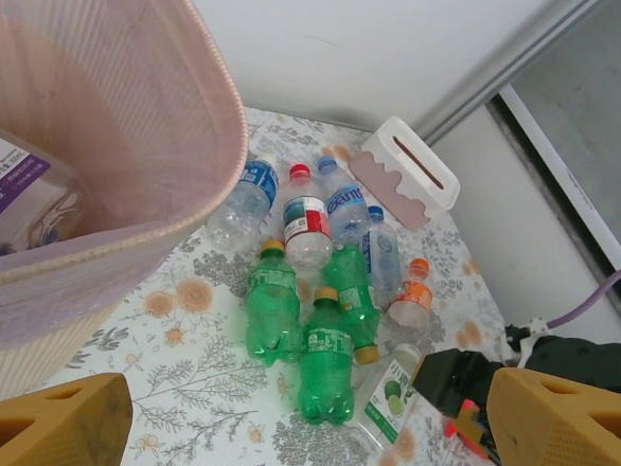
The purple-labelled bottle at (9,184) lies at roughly 0.249m from the camera.
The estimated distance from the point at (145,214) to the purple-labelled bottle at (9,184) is 0.090m.
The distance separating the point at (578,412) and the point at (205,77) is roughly 0.206m.
